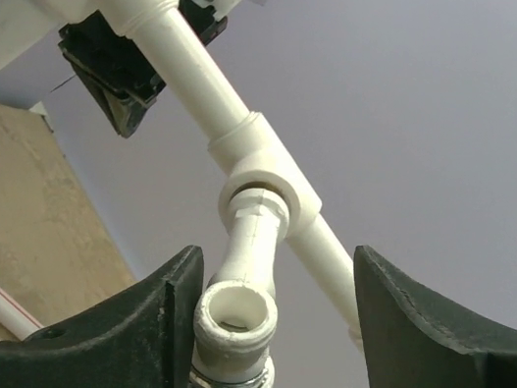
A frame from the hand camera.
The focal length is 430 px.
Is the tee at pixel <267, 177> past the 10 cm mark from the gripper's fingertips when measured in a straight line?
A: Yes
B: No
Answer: B
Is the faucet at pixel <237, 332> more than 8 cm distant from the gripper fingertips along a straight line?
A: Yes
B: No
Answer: B
